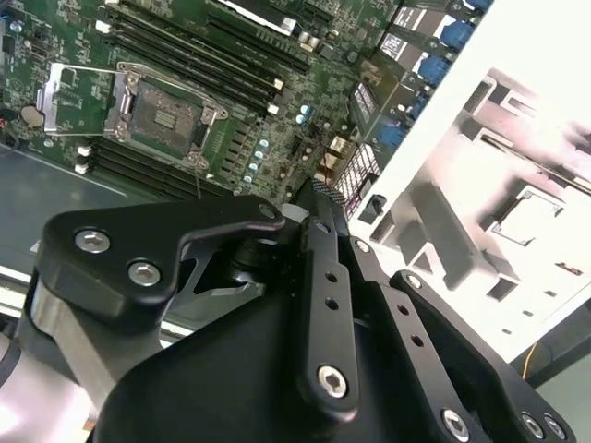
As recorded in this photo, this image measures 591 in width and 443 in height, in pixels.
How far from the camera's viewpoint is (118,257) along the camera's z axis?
2.91 inches

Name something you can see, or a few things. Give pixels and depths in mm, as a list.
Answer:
- motherboard socket (166, 120): 338 mm

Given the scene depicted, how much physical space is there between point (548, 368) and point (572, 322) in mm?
319

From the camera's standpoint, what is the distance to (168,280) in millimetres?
75

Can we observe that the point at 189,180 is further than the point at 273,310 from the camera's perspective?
Yes

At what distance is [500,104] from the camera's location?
1.020ft

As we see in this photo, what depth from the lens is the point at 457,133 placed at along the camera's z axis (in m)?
0.350

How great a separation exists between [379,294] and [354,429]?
41 millimetres

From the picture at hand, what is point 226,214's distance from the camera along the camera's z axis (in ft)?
0.344

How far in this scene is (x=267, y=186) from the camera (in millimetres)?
374

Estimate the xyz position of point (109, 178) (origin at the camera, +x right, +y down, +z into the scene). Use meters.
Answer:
(-0.190, -0.041, 0.373)

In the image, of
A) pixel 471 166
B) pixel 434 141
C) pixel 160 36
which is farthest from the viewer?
pixel 471 166

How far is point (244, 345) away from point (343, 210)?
0.094m

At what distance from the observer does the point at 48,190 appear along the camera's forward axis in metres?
0.333

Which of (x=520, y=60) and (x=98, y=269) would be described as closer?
(x=98, y=269)

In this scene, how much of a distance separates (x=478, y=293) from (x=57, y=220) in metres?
0.278

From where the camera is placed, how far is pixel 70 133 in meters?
0.349

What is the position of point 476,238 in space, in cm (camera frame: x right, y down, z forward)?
(20.7, 2.2, 41.2)
